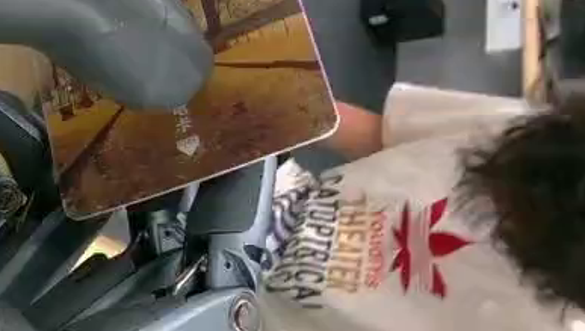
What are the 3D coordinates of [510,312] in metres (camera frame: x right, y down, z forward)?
(0.237, 0.163, 0.764)

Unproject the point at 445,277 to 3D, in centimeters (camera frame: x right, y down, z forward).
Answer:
(18.0, 13.5, 82.0)

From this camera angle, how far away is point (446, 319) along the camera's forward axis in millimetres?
796

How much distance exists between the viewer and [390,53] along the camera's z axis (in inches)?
139.19

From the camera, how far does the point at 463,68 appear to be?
3.183 metres

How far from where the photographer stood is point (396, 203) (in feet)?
2.989

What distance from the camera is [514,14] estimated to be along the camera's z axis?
9.322ft

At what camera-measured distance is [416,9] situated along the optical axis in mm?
3238

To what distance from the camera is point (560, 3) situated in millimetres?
3180

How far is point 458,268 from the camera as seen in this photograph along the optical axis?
0.816m

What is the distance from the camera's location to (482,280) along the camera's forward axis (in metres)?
0.796
